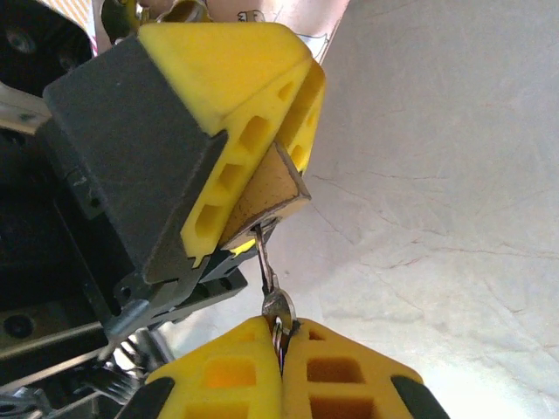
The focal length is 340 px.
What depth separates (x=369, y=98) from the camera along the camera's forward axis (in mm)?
195

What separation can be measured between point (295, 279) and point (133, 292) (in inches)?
6.46

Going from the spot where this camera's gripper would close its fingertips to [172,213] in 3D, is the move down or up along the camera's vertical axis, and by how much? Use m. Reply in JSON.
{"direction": "up", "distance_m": 0.034}

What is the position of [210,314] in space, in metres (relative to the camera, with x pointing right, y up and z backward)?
(-0.061, -0.099, -0.325)

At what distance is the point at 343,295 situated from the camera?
0.668ft

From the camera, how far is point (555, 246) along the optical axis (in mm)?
127

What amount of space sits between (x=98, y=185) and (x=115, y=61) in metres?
0.03

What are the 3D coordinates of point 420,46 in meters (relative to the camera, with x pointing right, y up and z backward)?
(0.073, 0.083, -0.172)

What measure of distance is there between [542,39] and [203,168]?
0.15 metres

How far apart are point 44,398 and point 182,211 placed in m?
0.09

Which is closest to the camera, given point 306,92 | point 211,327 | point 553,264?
point 306,92

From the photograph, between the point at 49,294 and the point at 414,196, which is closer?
the point at 49,294

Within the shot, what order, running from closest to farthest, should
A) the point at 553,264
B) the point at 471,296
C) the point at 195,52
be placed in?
the point at 195,52 → the point at 553,264 → the point at 471,296

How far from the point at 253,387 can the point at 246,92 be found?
0.06 meters

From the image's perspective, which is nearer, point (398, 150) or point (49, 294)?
point (49, 294)

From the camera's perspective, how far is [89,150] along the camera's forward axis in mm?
82

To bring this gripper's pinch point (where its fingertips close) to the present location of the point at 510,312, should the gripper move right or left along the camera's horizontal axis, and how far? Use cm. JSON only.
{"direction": "right", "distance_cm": 9.3}

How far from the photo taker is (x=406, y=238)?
0.17 m

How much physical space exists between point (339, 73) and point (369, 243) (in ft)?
0.35

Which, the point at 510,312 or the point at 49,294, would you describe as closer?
the point at 49,294

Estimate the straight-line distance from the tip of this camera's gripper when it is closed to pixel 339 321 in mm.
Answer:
122

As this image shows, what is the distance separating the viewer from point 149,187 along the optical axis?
0.246 ft

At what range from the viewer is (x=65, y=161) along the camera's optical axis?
0.303 feet

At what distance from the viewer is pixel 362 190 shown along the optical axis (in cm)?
19.7

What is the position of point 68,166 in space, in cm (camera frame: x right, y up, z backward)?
(-5.6, 1.2, -9.2)

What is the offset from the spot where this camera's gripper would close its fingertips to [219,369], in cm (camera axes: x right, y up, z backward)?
(-1.3, 0.2, 2.1)

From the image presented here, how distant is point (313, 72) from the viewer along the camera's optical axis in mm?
99
